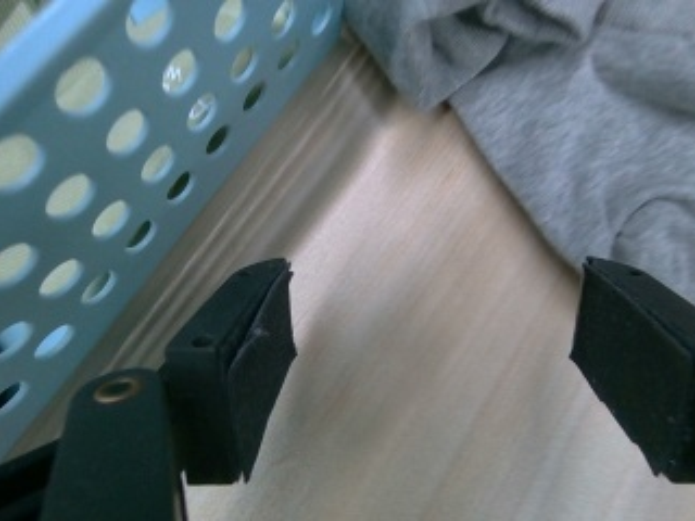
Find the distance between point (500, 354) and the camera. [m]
0.134 m
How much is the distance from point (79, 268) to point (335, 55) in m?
0.097 m
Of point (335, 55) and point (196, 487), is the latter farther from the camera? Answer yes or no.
no
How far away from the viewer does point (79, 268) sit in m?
0.105 m
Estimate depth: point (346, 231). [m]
0.140 m
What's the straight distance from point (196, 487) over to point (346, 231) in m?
0.080 m
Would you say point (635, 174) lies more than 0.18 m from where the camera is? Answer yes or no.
no
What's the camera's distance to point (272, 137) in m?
0.145 m
